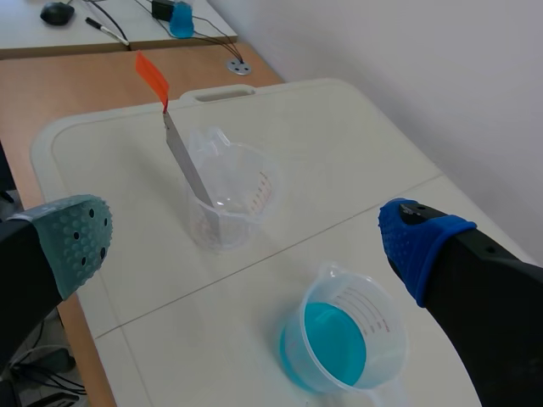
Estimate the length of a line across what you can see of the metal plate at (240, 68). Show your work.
Physical size ≈ 7.5 cm
Opposite edges: (226, 63), (251, 71)
Size in pixels = √((251 - 226)² + (71 - 63)²) = 26 px
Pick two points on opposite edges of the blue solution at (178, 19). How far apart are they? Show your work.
Physical size ≈ 5.9 cm
Opposite edges: (170, 19), (192, 19)
Size in pixels = 192 - 170 = 22 px
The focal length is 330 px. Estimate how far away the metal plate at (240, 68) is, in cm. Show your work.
Distance from the camera = focal length · physical size / size in pixels = 330 · 7.5 / 26 = 95.2 cm
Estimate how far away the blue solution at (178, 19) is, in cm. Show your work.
Distance from the camera = focal length · physical size / size in pixels = 330 · 5.9 / 22 = 88.5 cm
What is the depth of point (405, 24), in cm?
66.2
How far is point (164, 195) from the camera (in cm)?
38.4
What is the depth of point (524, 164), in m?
0.581
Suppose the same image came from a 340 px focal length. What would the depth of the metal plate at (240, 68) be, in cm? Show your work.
Distance from the camera = focal length · physical size / size in pixels = 340 · 7.5 / 26 = 98.1 cm
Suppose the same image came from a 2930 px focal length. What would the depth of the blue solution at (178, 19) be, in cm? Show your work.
Distance from the camera = focal length · physical size / size in pixels = 2930 · 5.9 / 22 = 785.8 cm
